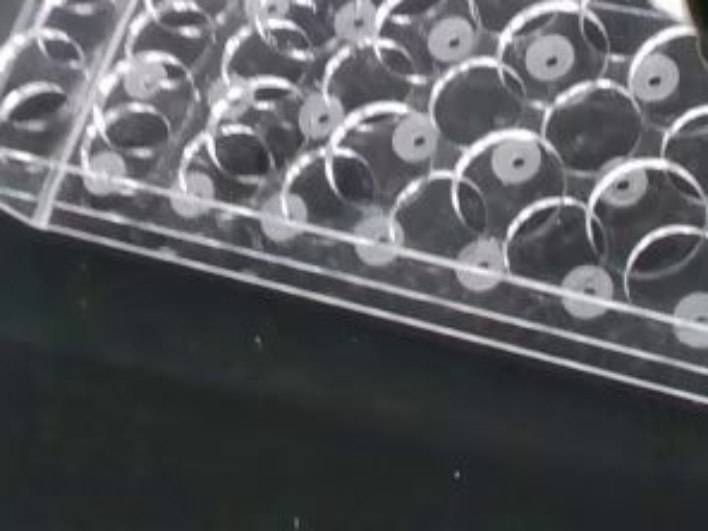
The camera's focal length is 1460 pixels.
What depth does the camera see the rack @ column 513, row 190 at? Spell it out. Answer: two hundred eighty-five millimetres
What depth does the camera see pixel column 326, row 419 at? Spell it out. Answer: two hundred ninety-seven millimetres
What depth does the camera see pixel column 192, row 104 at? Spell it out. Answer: three hundred nine millimetres
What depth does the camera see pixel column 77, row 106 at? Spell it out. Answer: three hundred twelve millimetres
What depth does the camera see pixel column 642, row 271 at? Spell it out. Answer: two hundred seventy-four millimetres
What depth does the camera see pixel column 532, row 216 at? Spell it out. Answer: two hundred eighty-three millimetres
